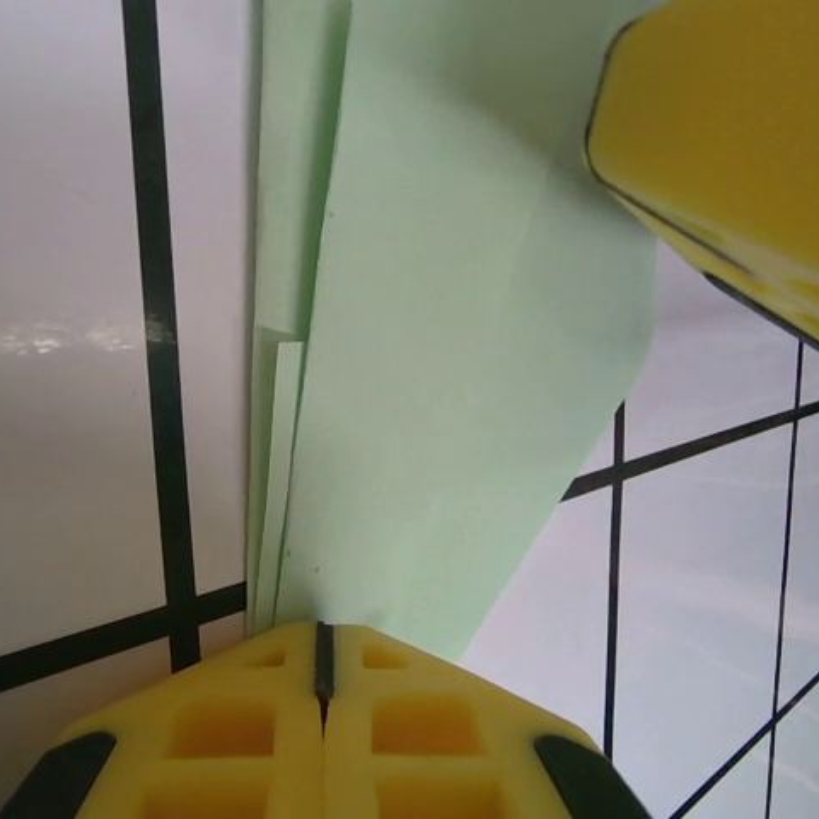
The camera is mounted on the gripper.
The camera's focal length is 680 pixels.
(1) How much should the end effector move right or left, up or down, and forward or back to get to the paper plane @ (454, 342)?
Solution: Right 2.0 centimeters, up 3.5 centimeters and forward 3.1 centimeters.
